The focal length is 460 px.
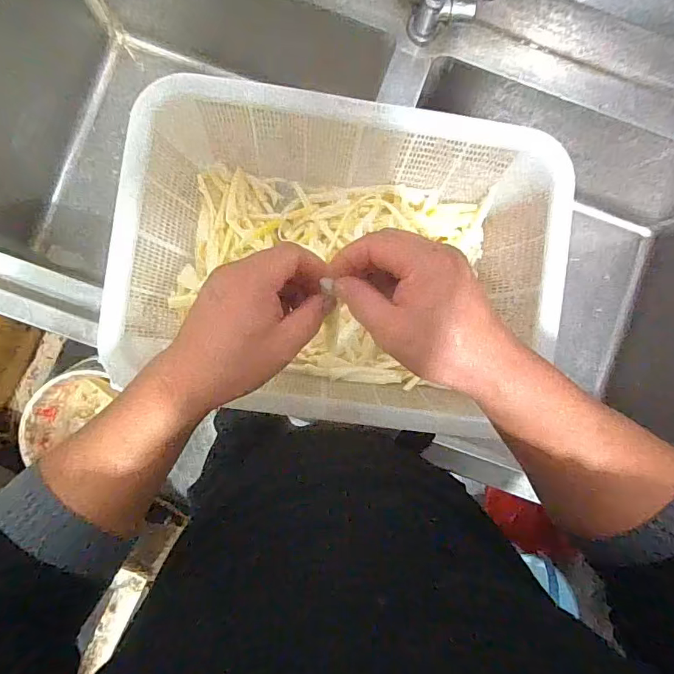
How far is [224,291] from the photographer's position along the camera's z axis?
29.7 centimetres

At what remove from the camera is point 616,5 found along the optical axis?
0.52m

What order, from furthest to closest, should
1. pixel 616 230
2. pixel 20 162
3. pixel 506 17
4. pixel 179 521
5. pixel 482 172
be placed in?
pixel 616 230, pixel 20 162, pixel 506 17, pixel 482 172, pixel 179 521

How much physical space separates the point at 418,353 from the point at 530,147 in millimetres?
295

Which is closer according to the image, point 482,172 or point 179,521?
point 179,521

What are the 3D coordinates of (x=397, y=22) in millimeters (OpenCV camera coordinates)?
(79, -412, 603)

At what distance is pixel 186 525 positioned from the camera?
36.2cm

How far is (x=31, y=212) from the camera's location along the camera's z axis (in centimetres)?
77.4

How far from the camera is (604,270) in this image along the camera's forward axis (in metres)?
0.85

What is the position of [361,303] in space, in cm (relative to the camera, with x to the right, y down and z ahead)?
(1.6, -2.2, 30.7)

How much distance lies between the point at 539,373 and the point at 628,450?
0.08 metres

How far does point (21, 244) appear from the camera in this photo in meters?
0.77

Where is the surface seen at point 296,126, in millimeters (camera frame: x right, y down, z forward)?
(-41, -216, 472)

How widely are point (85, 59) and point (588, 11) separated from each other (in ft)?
2.72

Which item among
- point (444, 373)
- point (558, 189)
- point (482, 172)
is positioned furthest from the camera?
point (482, 172)

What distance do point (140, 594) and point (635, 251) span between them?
91.5cm

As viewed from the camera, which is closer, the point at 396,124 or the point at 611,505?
the point at 611,505

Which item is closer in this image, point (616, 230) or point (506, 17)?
point (506, 17)

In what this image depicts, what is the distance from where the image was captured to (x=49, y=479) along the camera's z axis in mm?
295

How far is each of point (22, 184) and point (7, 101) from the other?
121mm

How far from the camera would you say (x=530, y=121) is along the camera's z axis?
65.8 cm

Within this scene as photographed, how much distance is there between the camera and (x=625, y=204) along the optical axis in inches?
30.48

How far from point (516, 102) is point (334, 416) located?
20.44 inches
